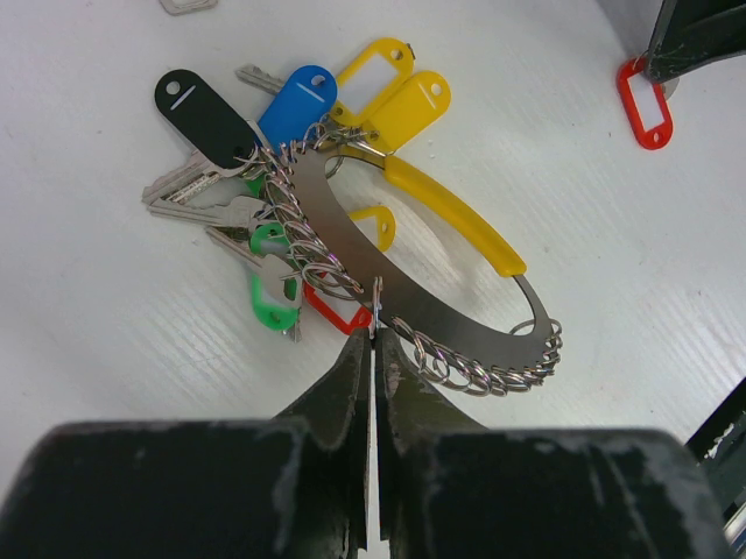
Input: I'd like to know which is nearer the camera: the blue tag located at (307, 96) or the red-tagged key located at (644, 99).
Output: the blue tag
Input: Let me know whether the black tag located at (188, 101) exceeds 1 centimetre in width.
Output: yes
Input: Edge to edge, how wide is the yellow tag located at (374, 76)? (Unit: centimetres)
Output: 2.1 centimetres
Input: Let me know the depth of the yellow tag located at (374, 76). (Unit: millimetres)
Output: 207 millimetres
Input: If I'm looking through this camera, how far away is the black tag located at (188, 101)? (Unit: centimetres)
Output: 18.5 centimetres
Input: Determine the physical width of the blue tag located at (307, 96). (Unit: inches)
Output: 0.7 inches
